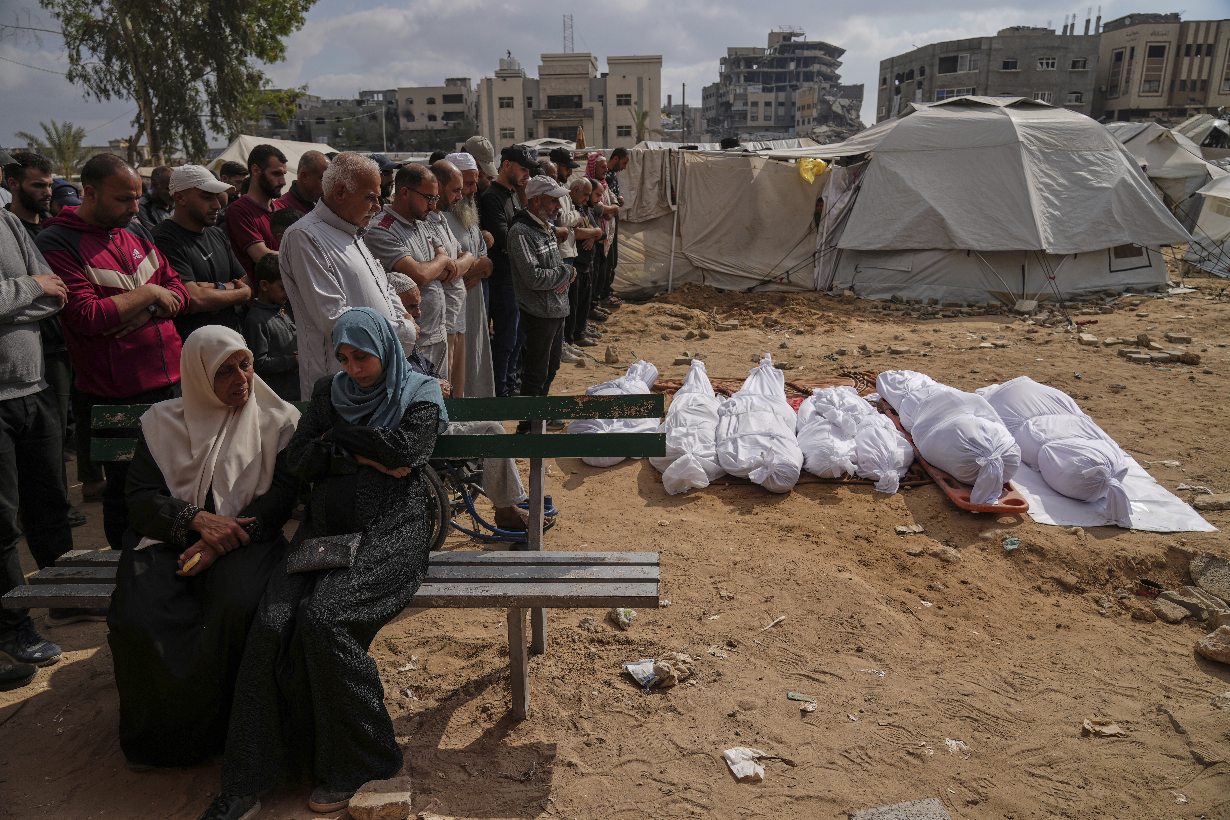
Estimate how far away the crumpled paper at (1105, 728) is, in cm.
249.1
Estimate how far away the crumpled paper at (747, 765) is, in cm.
234.5
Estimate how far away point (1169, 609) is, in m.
3.144
